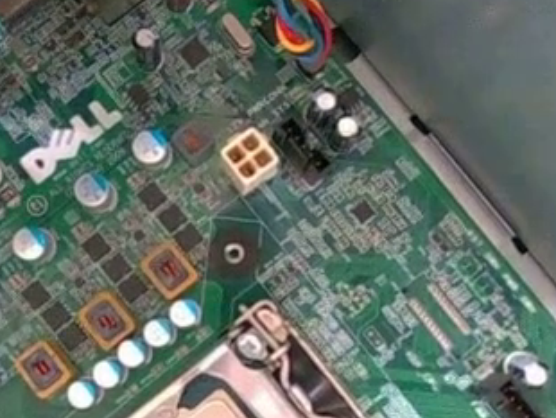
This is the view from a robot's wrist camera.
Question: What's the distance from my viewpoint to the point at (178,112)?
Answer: 17.3 cm

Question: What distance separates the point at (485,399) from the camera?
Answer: 16.7 cm

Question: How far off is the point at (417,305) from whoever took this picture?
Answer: 17.0 cm

